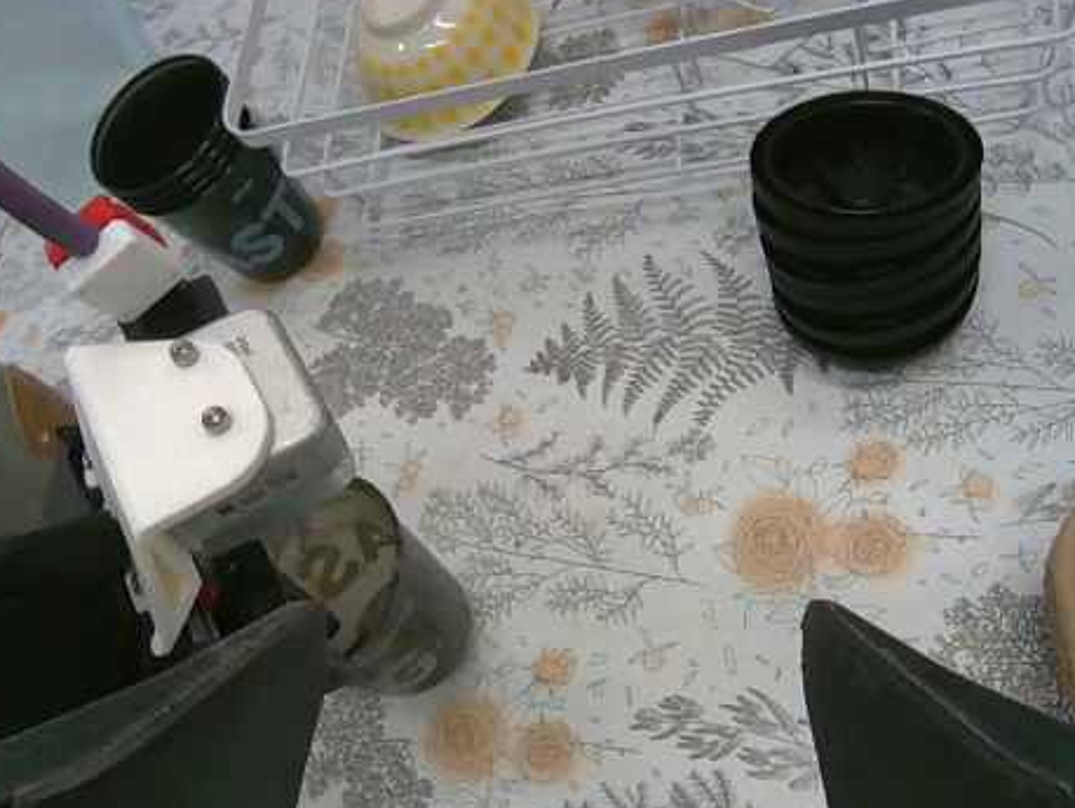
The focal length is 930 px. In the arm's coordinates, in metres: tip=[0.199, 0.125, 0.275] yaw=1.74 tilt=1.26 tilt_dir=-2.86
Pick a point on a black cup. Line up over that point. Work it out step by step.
Black cup: at (210, 179)
Where the gripper would land: (782, 769)
Gap right in the image ≈ -0.255 m
Gap up in the image ≈ 0.295 m
Image right, in the arm's axes = (cos(yaw), sin(yaw)) = (cos(1.74), sin(1.74)) = (-0.168, 0.986)
Image up, in the arm's axes = (-sin(yaw), cos(yaw)) = (-0.986, -0.168)
Move = gap right · image right + gap up · image up = -0.255 · (-0.168, 0.986) + 0.295 · (-0.986, -0.168) = (-0.248, -0.301) m
Target = tip + move = (0.199, 0.125) + (-0.248, -0.301) = (-0.049, -0.176) m
Length of the move = √((-0.248)² + (-0.301)²) = 0.390 m
Already lined up (within 0.02 m)? 0.390 ≥ 0.02, so no
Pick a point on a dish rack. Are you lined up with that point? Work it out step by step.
Dish rack: at (695, 92)
Where the gripper would land: (782, 769)
Gap right in the image ≈ -0.016 m
Gap up in the image ≈ 0.362 m
Image right, in the arm's axes = (cos(yaw), sin(yaw)) = (cos(1.74), sin(1.74)) = (-0.168, 0.986)
Image up, in the arm's axes = (-sin(yaw), cos(yaw)) = (-0.986, -0.168)
Move = gap right · image right + gap up · image up = -0.016 · (-0.168, 0.986) + 0.362 · (-0.986, -0.168) = (-0.354, -0.077) m
Target = tip + move = (0.199, 0.125) + (-0.354, -0.077) = (-0.155, 0.048) m
Length of the move = √((-0.354)² + (-0.077)²) = 0.362 m
Lined up (within 0.02 m)? 0.362 ≥ 0.02, so no
